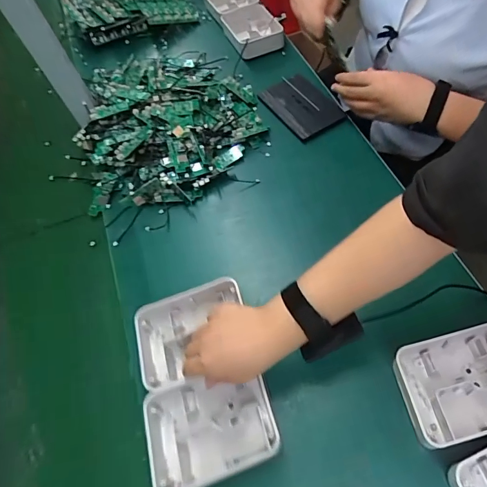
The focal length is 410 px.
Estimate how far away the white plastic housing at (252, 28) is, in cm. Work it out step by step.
Edge pixels: (231, 44), (281, 25)
Real span ≈ 11.3 cm
Apparent span = √((281 − 231)² + (44 − 25)²) = 53 px
Distance from the camera = focal length × real span ÷ apparent span = 410 × 11.3 ÷ 53 = 87.4 cm
